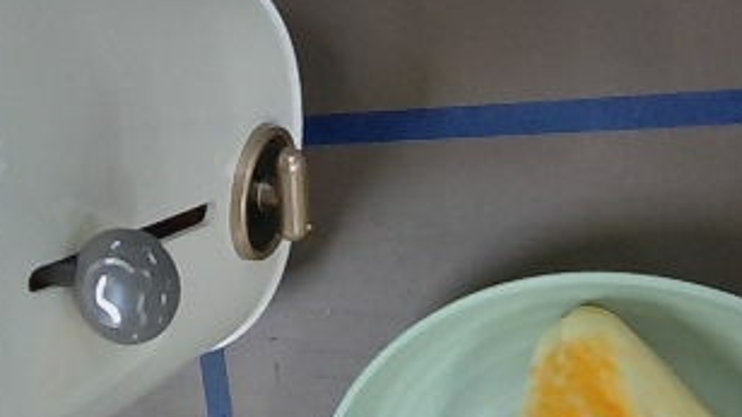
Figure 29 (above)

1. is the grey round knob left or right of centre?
left
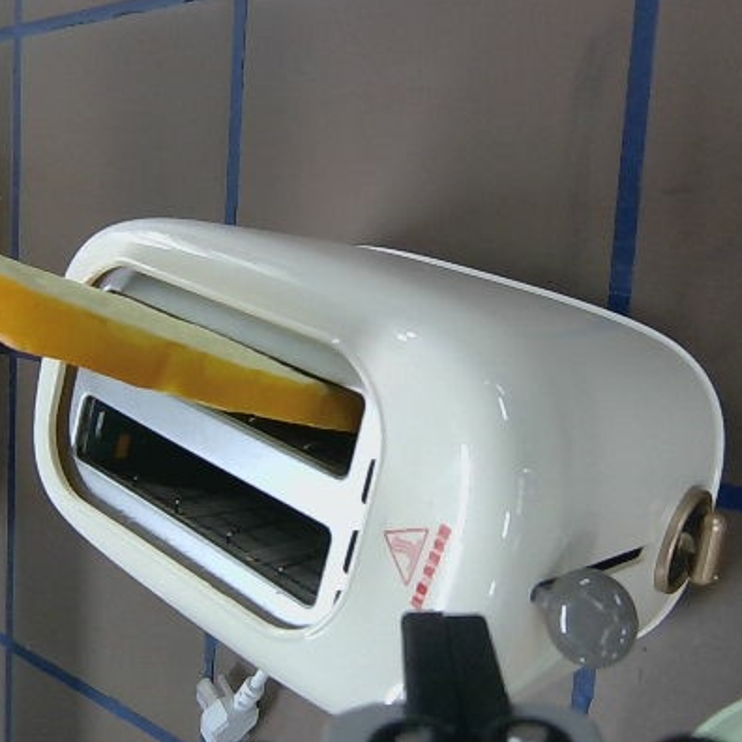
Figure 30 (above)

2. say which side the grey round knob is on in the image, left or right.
right
